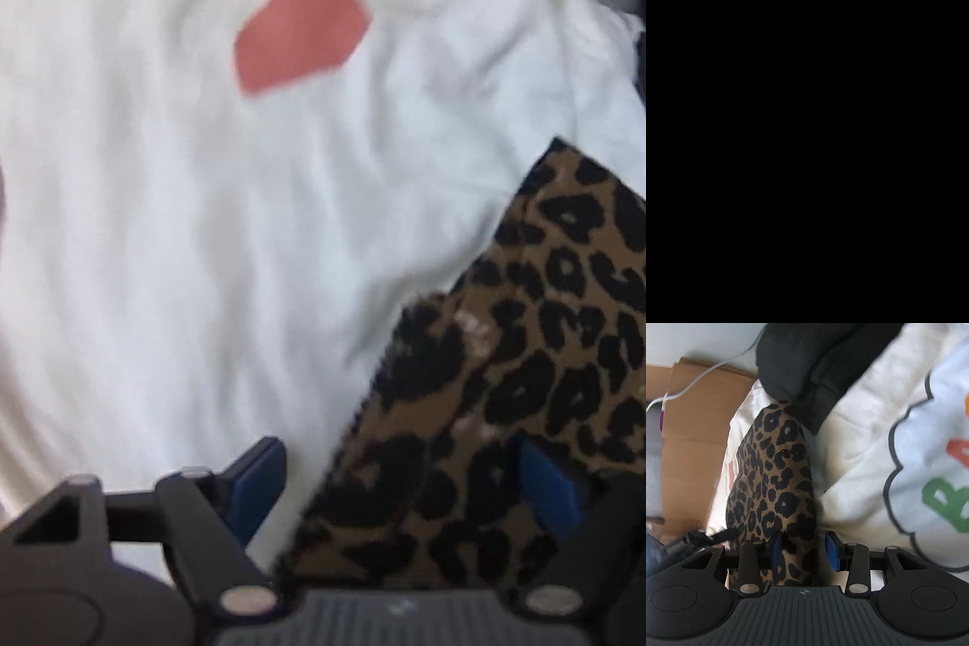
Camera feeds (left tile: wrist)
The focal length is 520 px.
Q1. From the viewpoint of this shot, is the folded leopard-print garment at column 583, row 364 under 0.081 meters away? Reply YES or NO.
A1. NO

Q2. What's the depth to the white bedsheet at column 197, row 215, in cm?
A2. Estimated at 17.2 centimeters.

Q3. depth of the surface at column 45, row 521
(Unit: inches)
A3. Maybe 3.3 inches.

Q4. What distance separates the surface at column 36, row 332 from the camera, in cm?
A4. Its depth is about 14.8 centimeters.

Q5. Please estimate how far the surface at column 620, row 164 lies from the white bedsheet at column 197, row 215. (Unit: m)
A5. Around 0.220 meters.

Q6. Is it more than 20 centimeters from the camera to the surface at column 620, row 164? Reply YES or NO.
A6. YES

